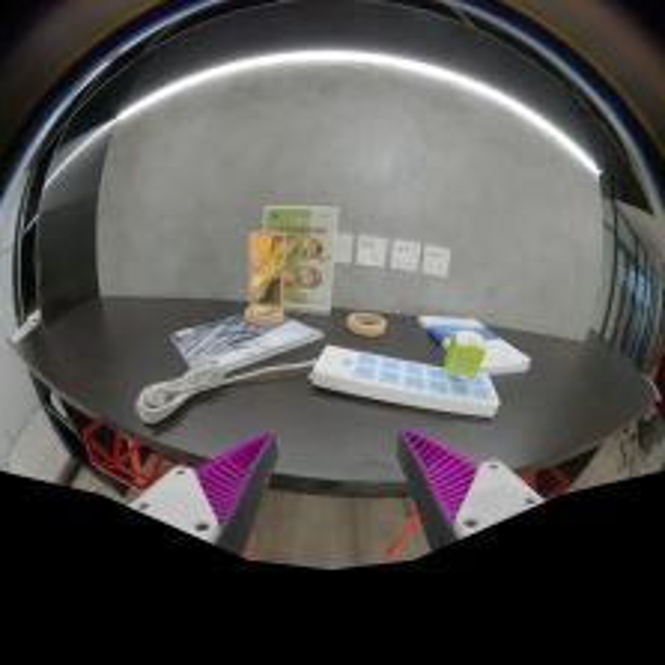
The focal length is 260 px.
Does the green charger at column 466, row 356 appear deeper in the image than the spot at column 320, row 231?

No

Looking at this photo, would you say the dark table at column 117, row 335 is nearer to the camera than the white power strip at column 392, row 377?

No

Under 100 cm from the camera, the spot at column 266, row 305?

Yes

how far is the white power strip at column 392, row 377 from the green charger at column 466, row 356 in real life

Straight-line distance, the green charger at column 466, row 356 to the white power strip at column 392, row 377: 0.130 m.

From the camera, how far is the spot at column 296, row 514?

The range from the camera to the spot at column 296, row 514 is 1.105 m.

